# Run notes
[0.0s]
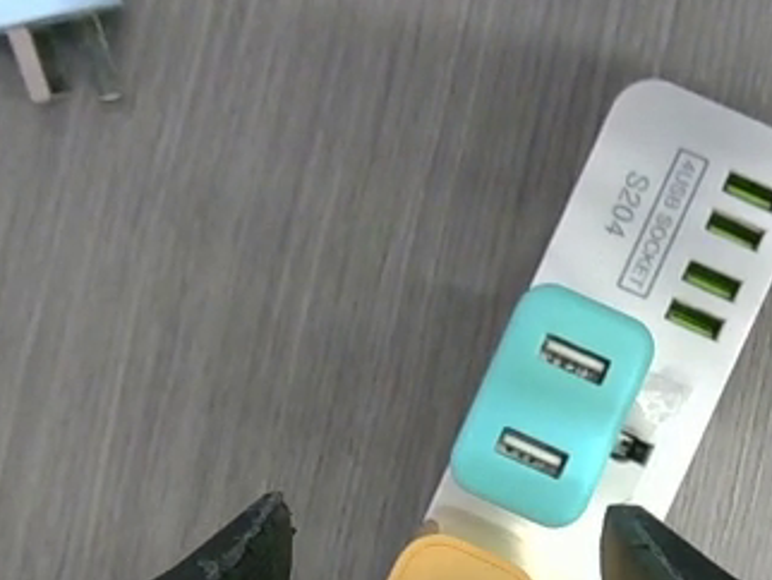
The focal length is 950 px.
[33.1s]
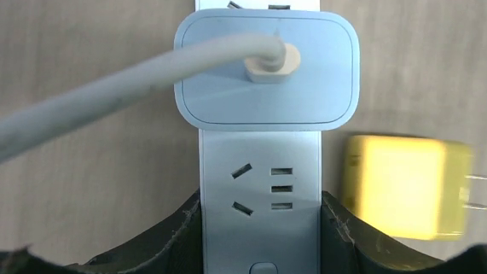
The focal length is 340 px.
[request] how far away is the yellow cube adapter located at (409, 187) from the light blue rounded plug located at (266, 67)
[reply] Approximately 7.5 cm.
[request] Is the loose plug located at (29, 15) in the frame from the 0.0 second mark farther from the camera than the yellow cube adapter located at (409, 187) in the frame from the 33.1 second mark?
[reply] Yes.
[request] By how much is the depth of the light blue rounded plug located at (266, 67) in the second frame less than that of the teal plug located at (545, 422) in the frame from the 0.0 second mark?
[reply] 6.5 cm.
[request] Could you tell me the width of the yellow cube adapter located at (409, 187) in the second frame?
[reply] Approximately 5.1 cm.
